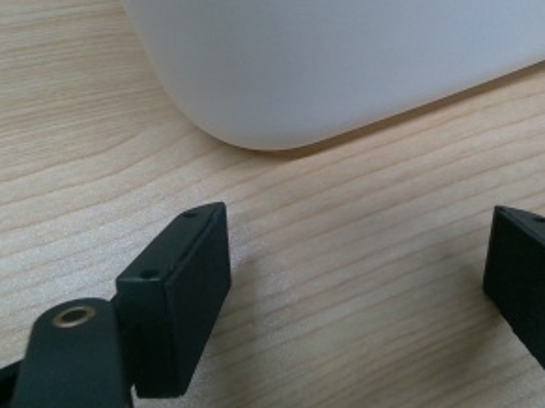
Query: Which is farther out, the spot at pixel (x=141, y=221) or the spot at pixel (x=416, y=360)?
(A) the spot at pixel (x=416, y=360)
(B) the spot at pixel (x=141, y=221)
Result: (B)
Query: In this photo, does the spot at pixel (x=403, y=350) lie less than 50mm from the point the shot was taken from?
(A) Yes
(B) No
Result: (B)
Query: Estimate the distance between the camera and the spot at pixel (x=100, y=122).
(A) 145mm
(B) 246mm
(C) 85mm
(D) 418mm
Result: (A)
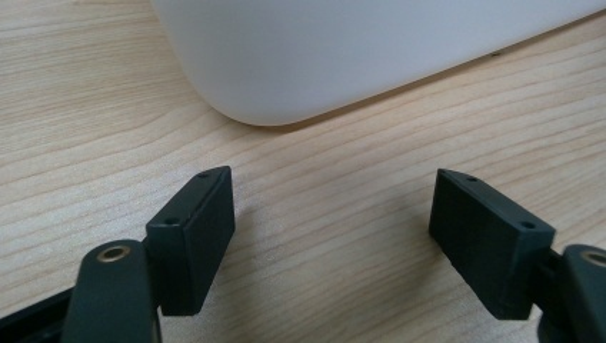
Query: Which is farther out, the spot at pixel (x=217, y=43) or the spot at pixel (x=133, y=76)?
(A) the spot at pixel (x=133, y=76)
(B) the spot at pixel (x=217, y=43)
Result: (A)
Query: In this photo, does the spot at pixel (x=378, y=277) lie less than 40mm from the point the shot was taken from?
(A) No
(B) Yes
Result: (A)
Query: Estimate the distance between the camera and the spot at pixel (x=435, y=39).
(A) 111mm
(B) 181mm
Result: (A)
